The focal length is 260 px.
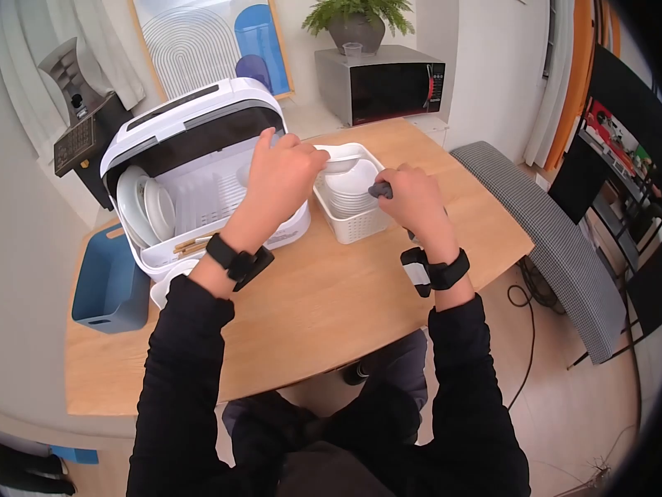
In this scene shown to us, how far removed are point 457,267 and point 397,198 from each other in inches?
4.69

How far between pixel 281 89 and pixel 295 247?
0.802 meters

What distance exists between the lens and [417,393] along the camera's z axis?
1.699 ft

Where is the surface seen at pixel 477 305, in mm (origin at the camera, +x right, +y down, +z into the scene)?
(202, 77, 299)

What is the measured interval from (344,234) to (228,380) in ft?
1.065

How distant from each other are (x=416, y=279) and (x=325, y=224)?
0.774 ft

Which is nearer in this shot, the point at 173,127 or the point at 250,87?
the point at 173,127

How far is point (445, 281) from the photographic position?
281 millimetres

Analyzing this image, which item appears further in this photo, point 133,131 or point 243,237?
point 133,131

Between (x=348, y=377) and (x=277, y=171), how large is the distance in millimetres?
1046

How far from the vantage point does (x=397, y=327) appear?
1.289 ft

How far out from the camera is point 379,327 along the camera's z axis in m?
0.394

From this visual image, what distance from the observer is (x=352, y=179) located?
0.467m

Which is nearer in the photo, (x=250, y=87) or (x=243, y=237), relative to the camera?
(x=243, y=237)

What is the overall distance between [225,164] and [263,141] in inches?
13.53

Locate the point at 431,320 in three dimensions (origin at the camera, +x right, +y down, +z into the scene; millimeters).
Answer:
(147, 103, 337)

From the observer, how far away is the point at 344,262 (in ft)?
1.540

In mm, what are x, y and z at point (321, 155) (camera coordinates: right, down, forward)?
(-10, -113, 296)

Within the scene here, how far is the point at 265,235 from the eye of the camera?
276 millimetres

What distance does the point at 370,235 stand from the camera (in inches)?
19.47

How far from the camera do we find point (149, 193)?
0.382 meters
